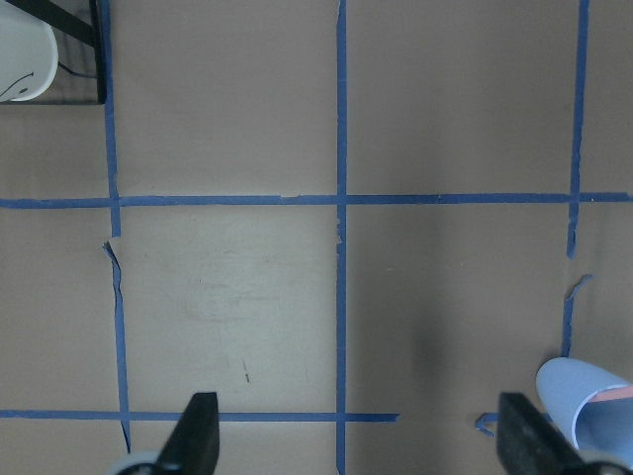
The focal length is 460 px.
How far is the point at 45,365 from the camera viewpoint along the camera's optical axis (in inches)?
19.83

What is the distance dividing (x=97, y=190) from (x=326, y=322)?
0.280m

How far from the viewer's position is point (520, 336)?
1.602 ft

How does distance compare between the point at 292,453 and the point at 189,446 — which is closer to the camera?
the point at 189,446

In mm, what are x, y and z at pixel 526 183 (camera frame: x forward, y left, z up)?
(472, -213, 57)

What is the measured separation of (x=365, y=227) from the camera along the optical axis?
48.1 cm

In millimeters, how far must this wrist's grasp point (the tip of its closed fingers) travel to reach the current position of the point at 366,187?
337

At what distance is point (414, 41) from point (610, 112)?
21.1 cm

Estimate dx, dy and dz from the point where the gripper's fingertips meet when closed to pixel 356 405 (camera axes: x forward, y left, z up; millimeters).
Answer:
(340, -28, -123)

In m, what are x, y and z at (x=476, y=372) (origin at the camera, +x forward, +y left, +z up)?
(0.493, -0.169, -0.143)

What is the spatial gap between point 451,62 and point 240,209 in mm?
261

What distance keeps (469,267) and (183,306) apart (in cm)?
30.7

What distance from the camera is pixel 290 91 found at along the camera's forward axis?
0.468 m

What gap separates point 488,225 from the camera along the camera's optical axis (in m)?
0.477

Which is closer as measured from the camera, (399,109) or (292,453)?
(399,109)

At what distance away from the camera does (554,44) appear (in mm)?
458

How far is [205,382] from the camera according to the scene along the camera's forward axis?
1.646 ft

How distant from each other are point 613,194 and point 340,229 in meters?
0.283

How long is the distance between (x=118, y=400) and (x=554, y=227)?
504 millimetres

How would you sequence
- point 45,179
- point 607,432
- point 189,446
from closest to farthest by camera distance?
point 189,446
point 607,432
point 45,179

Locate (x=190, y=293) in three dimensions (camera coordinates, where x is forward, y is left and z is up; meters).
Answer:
(0.492, 0.138, -0.058)

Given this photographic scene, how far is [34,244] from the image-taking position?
19.30 inches

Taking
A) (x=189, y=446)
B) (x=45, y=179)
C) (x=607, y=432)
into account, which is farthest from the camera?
(x=45, y=179)

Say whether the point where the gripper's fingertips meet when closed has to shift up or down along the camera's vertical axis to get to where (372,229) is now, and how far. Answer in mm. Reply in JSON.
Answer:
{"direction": "up", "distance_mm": 68}

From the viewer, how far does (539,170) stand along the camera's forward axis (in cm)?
47.0

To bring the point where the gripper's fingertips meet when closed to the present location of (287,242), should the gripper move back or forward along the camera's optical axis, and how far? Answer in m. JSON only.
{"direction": "forward", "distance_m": 0.324}

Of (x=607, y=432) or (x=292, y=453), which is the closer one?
(x=607, y=432)
